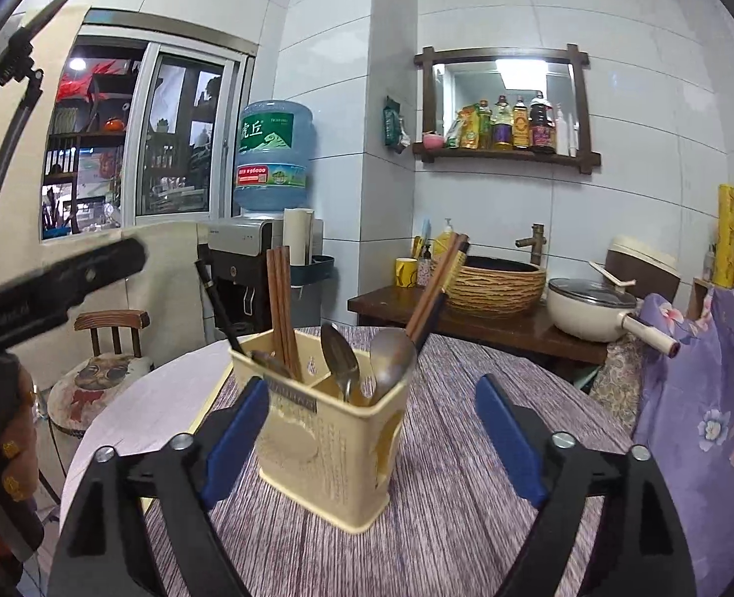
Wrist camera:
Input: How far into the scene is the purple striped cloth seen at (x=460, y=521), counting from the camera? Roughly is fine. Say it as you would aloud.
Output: twenty-two centimetres
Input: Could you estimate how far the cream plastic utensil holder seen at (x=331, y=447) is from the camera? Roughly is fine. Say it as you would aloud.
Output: nineteen centimetres
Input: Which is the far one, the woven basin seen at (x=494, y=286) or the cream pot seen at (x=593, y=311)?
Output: the woven basin
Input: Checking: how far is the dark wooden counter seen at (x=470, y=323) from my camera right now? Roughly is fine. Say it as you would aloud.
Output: seventy-nine centimetres
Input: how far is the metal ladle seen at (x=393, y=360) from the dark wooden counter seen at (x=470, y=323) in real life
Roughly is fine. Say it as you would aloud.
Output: sixty-four centimetres
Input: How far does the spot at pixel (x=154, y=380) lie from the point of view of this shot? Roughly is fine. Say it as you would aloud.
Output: forty-one centimetres
